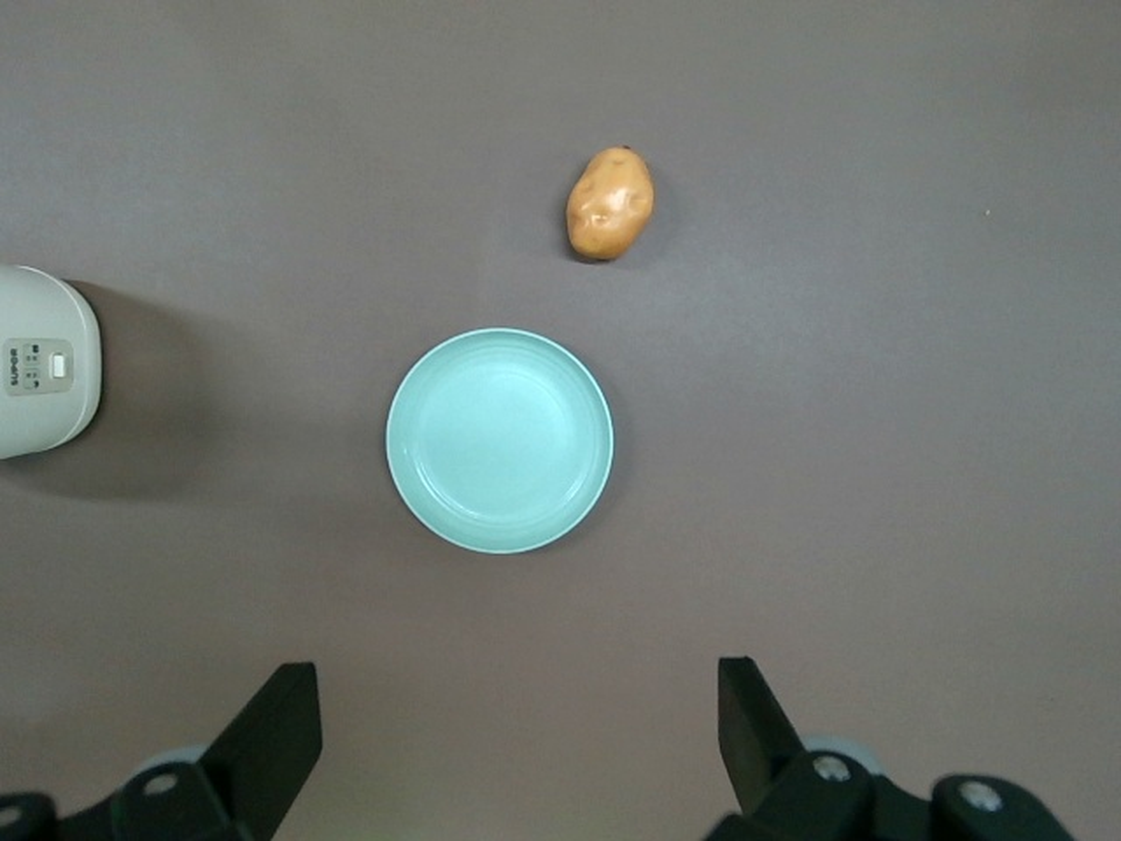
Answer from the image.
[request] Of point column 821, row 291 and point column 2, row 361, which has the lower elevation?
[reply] point column 821, row 291
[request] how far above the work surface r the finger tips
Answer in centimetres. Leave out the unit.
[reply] 45.9
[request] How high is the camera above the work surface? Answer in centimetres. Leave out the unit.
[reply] 60.7
